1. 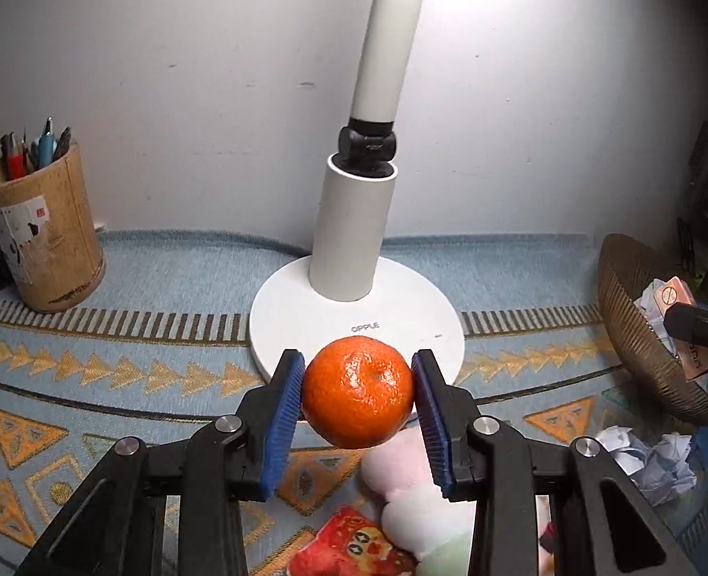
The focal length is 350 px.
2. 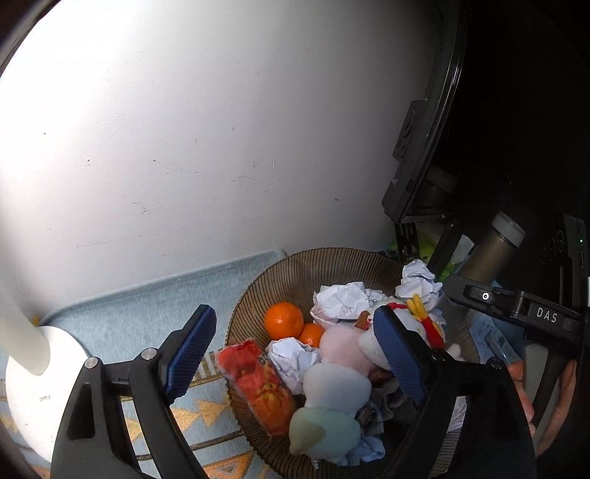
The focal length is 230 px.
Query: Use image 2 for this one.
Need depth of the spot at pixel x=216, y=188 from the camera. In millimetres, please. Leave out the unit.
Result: 189
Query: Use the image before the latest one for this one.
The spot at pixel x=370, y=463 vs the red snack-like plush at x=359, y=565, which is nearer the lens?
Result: red snack-like plush at x=359, y=565
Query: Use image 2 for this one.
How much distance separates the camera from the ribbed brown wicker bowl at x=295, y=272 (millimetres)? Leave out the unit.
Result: 245
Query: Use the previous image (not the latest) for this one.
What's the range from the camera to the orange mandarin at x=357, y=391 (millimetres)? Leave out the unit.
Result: 104
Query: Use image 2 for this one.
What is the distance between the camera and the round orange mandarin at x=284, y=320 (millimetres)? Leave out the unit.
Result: 197
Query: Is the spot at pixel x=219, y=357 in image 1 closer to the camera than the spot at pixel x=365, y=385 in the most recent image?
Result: no
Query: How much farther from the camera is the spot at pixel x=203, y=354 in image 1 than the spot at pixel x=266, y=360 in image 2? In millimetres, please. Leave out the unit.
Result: 69
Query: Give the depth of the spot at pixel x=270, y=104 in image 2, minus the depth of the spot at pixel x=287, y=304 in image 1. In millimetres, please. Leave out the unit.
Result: -87
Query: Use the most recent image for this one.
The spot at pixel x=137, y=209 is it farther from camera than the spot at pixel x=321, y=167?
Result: no
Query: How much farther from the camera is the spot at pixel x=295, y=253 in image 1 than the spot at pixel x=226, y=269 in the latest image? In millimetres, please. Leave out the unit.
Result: 64
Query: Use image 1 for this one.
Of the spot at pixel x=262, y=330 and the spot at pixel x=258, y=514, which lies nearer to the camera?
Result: spot at pixel x=258, y=514
